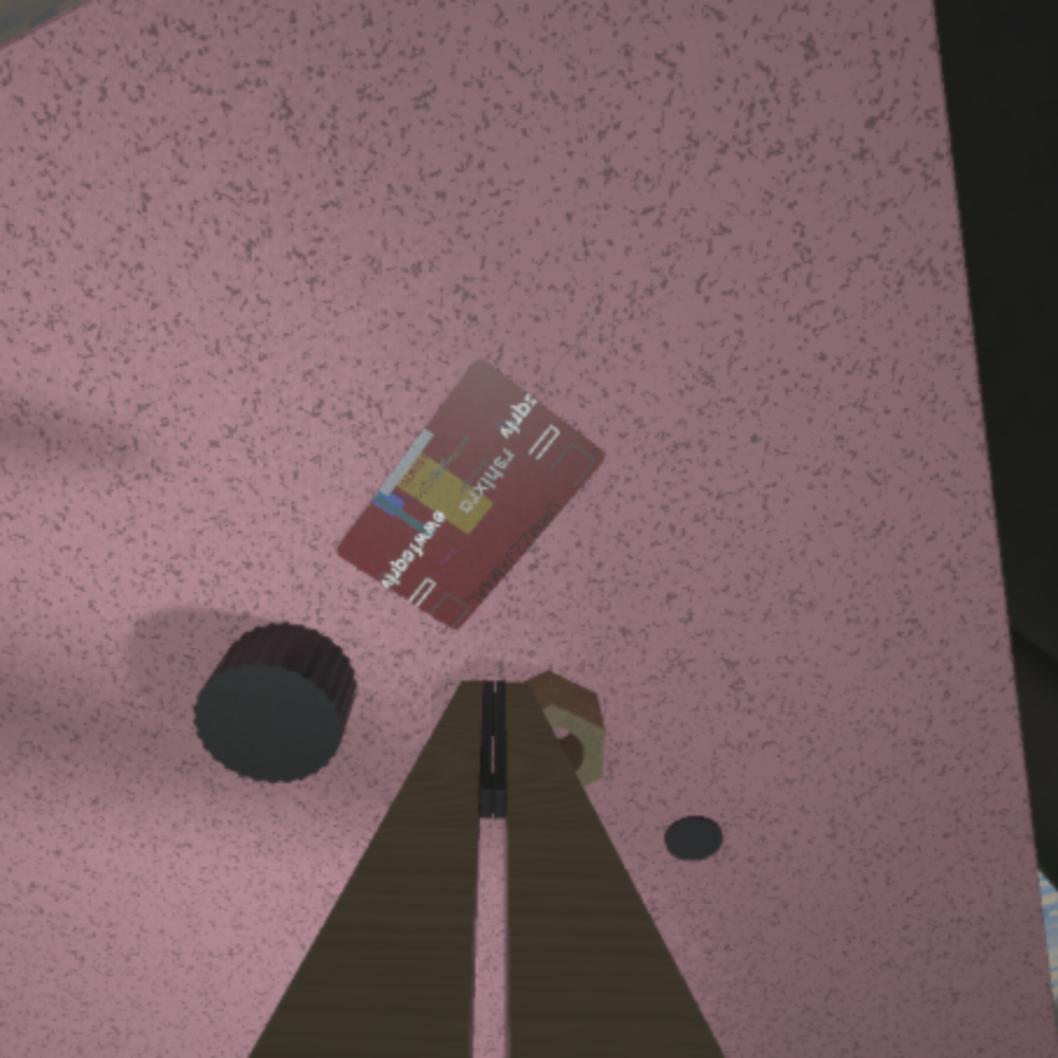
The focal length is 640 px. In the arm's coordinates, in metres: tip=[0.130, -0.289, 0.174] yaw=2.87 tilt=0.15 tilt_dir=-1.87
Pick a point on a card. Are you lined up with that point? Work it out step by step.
Card: pixel (469, 497)
Going straight down, the gripper lands at: (495, 530)
Gap right in the image ≈ -0.010 m
Gap up in the image ≈ 0.012 m
Image right, in the arm's axes = (cos(yaw), sin(yaw)) = (cos(2.87), sin(2.87)) = (-0.963, 0.268)
Image up, in the arm's axes = (-sin(yaw), cos(yaw)) = (-0.268, -0.963)
Move = gap right · image right + gap up · image up = -0.010 · (-0.963, 0.268) + 0.012 · (-0.268, -0.963) = (0.006, -0.014) m
Goal = tip + move = (0.130, -0.289) + (0.006, -0.014) = (0.136, -0.303) m
Length of the move = √(0.006² + (-0.014)²) = 0.015 m
Lined up (within 0.02 m)? 0.015 < 0.02, so yes
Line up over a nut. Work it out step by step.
Nut: pixel (576, 716)
Going straight down, the gripper lands at: (495, 530)
Gap right in the image ≈ 0.029 m
Gap up in the image ≈ -0.064 m
Image right, in the arm's axes = (cos(yaw), sin(yaw)) = (cos(2.87), sin(2.87)) = (-0.963, 0.268)
Image up, in the arm's axes = (-sin(yaw), cos(yaw)) = (-0.268, -0.963)
Move = gap right · image right + gap up · image up = 0.029 · (-0.963, 0.268) + (-0.064) · (-0.268, -0.963) = (-0.011, 0.069) m
Goal = tip + move = (0.130, -0.289) + (-0.011, 0.069) = (0.119, -0.220) m
Length of the move = √((-0.011)² + 0.069²) = 0.070 m
Already lined up (within 0.02 m)? 0.070 ≥ 0.02, so no
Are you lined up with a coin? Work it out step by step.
Coin: pixel (693, 837)
Going straight down, the gripper lands at: (495, 530)
Gap right in the image ≈ 0.085 m
Gap up in the image ≈ -0.140 m
Image right, in the arm's axes = (cos(yaw), sin(yaw)) = (cos(2.87), sin(2.87)) = (-0.963, 0.268)
Image up, in the arm's axes = (-sin(yaw), cos(yaw)) = (-0.268, -0.963)
Move = gap right · image right + gap up · image up = 0.085 · (-0.963, 0.268) + (-0.140) · (-0.268, -0.963) = (-0.044, 0.158) m
Goal = tip + move = (0.130, -0.289) + (-0.044, 0.158) = (0.086, -0.131) m
Length of the move = √((-0.044)² + 0.158²) = 0.164 m
Lined up (within 0.02 m)? 0.164 ≥ 0.02, so no
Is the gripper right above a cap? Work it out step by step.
Cap: pixel (276, 704)
Going straight down, the gripper lands at: (495, 530)
Gap right in the image ≈ -0.075 m
Gap up in the image ≈ -0.056 m
Image right, in the arm's axes = (cos(yaw), sin(yaw)) = (cos(2.87), sin(2.87)) = (-0.963, 0.268)
Image up, in the arm's axes = (-sin(yaw), cos(yaw)) = (-0.268, -0.963)
Move = gap right · image right + gap up · image up = -0.075 · (-0.963, 0.268) + (-0.056) · (-0.268, -0.963) = (0.087, 0.034) m
Goal = tip + move = (0.130, -0.289) + (0.087, 0.034) = (0.217, -0.255) m
Length of the move = √(0.087² + 0.034²) = 0.093 m
Lined up (within 0.02 m)? 0.093 ≥ 0.02, so no
